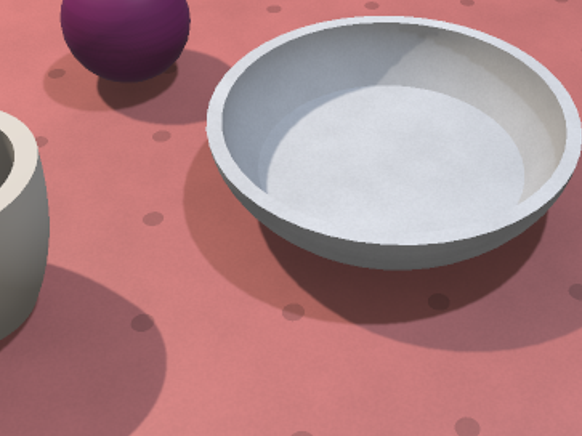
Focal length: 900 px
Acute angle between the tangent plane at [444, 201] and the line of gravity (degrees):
90
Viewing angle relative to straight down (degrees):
46
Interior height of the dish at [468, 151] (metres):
0.018
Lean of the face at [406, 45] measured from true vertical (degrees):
22
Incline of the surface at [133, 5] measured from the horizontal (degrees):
49
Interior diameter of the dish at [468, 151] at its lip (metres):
0.093
